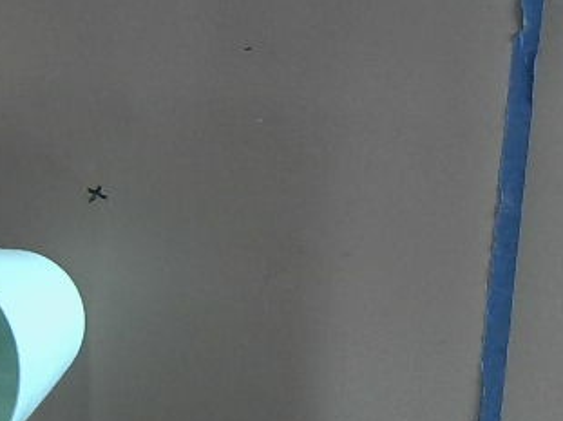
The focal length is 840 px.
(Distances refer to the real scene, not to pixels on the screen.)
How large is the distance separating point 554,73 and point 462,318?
104 mm

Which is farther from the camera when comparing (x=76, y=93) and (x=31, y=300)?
(x=76, y=93)

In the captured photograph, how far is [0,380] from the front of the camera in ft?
1.144

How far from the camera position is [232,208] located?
13.34 inches

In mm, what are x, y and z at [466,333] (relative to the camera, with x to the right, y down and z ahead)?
(73, 49, 332)

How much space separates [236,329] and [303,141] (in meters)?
0.081

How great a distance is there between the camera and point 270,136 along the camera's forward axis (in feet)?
1.099

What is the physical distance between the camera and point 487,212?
1.073ft

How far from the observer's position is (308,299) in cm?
33.8

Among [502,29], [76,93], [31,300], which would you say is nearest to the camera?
[31,300]

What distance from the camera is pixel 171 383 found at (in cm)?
34.7

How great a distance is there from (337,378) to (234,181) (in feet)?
0.293

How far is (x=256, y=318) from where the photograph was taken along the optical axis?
34.1cm

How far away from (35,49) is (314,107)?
11.6 centimetres

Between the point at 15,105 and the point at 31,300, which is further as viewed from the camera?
the point at 15,105

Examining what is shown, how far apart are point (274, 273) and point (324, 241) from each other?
0.080 ft

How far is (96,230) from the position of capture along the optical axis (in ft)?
1.135

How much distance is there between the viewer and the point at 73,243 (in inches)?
13.68

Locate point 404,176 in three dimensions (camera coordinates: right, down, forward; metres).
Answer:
(0.049, -0.014, 0.330)

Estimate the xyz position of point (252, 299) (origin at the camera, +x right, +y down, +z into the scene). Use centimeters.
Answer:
(-1.1, 3.6, 34.1)

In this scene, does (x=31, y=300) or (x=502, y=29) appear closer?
(x=31, y=300)

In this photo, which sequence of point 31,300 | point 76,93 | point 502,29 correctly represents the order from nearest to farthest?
point 31,300
point 502,29
point 76,93

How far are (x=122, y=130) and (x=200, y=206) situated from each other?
0.044m
